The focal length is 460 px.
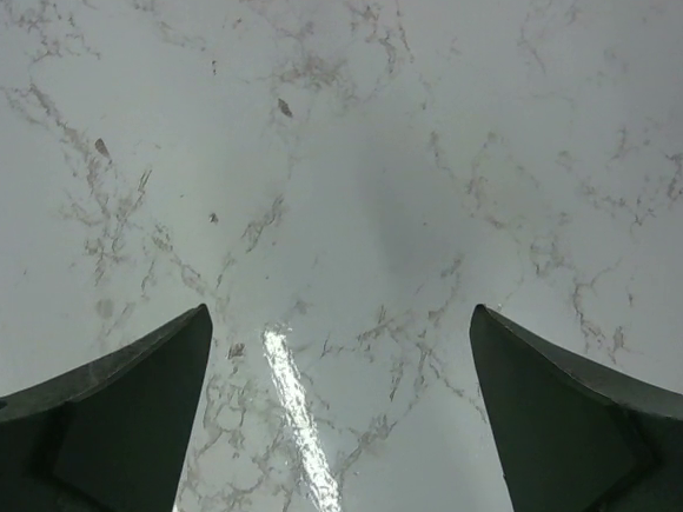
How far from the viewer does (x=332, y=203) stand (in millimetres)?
272

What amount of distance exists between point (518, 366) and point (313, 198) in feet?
0.605

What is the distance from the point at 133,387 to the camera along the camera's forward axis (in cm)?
9.7

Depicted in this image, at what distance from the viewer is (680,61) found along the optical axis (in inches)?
9.27

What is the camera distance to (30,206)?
31.5 centimetres

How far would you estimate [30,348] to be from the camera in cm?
31.3

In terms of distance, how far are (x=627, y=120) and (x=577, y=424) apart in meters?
0.217

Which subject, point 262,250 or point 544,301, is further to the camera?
point 262,250

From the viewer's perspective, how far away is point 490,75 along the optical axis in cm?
25.5

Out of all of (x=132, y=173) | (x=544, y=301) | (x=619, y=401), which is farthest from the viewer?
(x=132, y=173)

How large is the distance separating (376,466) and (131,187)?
231mm

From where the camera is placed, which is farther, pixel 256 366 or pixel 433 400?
pixel 256 366

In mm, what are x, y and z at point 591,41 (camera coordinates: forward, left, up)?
(244, -135, 115)

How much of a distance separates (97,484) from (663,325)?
0.854 feet

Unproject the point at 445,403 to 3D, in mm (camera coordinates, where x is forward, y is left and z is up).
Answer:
(257, -58, -82)

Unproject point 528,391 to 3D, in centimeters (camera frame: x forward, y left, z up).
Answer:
(10.4, -4.3, -3.1)

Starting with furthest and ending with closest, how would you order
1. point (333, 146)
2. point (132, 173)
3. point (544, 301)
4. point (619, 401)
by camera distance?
point (132, 173)
point (333, 146)
point (544, 301)
point (619, 401)

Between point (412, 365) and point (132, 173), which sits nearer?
point (412, 365)

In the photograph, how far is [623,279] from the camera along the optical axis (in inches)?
9.41

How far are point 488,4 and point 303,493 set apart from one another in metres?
0.302

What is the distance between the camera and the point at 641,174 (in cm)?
23.8

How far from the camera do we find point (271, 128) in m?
0.280

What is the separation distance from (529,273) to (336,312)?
0.360 feet
